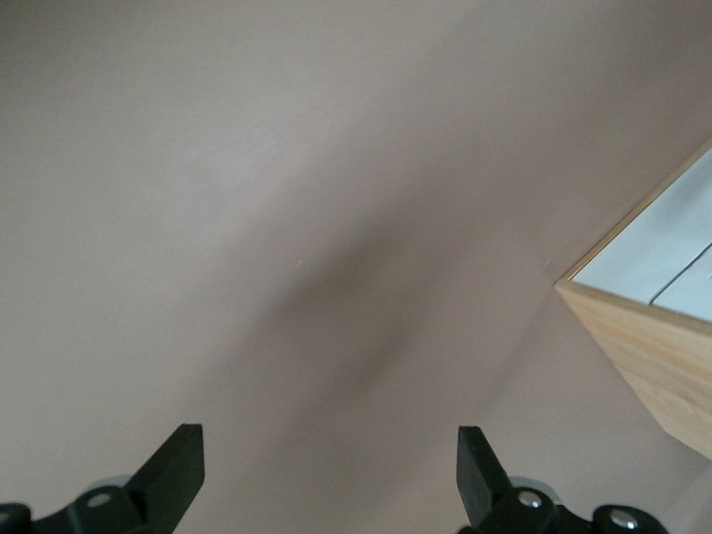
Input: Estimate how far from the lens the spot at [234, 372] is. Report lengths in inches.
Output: 15.7 inches.
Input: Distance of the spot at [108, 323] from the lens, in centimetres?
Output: 37.0 centimetres.
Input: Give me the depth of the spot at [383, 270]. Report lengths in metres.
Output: 0.410 metres.
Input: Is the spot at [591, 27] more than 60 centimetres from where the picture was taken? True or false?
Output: False.
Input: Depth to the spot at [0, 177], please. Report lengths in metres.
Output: 0.335 metres.
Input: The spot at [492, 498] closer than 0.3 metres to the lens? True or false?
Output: True.
